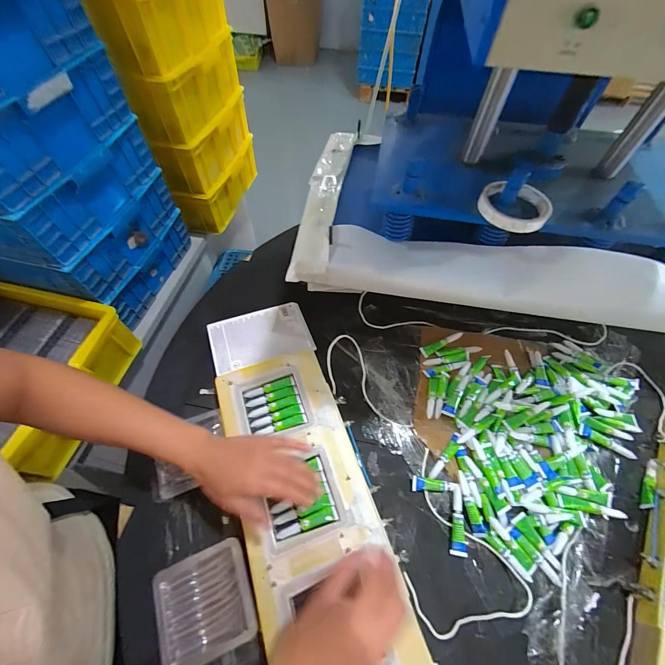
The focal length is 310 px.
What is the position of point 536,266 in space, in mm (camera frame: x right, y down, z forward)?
(285, -92, 431)

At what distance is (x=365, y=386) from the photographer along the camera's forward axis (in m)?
0.538

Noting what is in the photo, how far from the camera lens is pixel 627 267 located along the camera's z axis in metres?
0.382

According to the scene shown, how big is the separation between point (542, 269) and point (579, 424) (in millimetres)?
261

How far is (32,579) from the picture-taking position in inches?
9.14

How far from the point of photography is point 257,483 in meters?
0.355

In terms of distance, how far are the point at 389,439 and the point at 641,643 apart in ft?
1.159

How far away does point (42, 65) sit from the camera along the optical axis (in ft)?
1.632

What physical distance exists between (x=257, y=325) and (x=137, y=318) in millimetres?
429

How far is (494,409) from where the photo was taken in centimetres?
48.9

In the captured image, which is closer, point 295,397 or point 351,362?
point 295,397

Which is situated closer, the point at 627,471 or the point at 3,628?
the point at 3,628

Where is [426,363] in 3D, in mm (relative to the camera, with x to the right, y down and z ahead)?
(168, 56, 555)

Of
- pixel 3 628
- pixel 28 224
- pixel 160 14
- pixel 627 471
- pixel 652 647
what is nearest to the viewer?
pixel 3 628

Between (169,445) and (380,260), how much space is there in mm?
378

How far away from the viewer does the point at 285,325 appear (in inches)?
23.05

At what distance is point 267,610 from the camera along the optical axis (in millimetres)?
359

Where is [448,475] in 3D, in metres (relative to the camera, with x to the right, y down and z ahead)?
(0.175, 0.215, 0.465)

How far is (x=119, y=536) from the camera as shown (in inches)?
16.86

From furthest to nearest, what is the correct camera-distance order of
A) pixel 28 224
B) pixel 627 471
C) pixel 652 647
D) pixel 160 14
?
pixel 160 14
pixel 28 224
pixel 627 471
pixel 652 647

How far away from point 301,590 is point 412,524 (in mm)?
167

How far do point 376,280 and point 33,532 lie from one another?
0.453 metres
